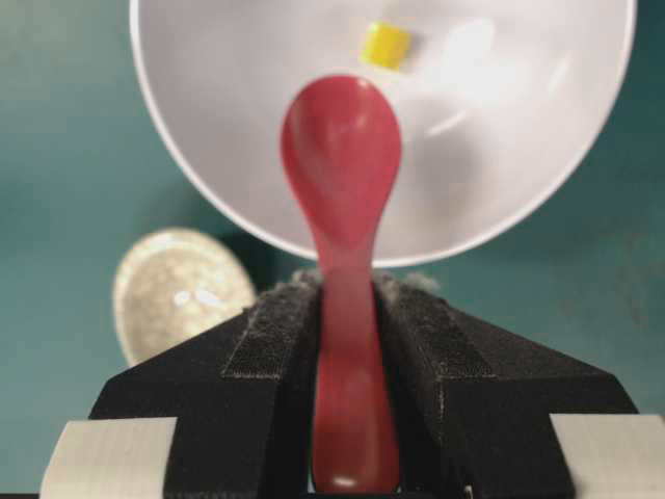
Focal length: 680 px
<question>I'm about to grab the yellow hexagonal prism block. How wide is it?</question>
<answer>1.7 centimetres</answer>
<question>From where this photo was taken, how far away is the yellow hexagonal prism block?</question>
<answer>25.0 centimetres</answer>
